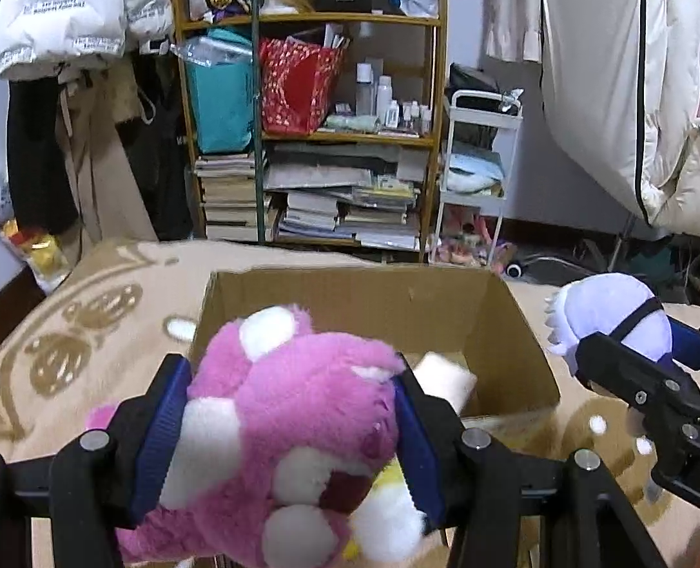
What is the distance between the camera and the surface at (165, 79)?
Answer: 39 inches.
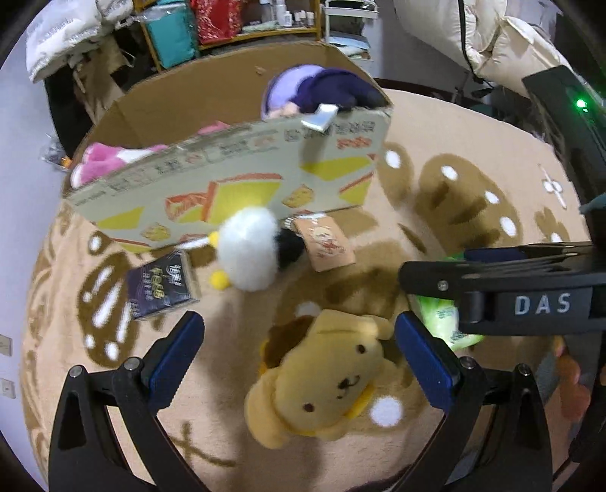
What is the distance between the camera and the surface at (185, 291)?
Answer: 7 inches.
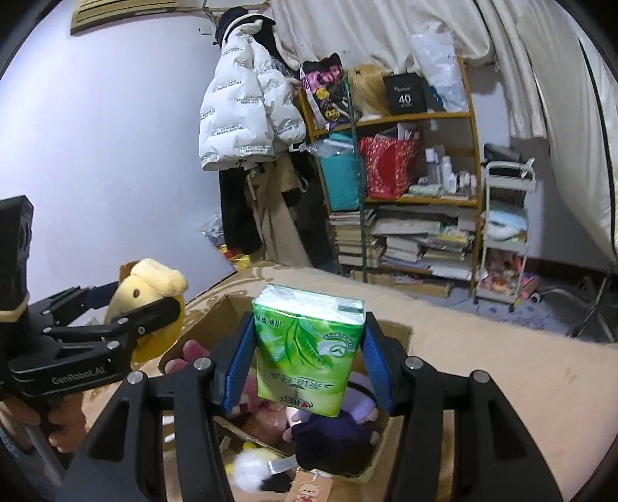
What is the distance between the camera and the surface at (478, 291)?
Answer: 31 inches.
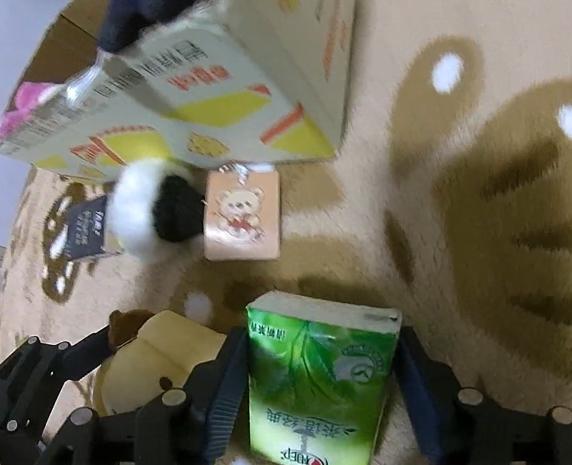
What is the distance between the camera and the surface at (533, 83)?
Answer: 5 inches.
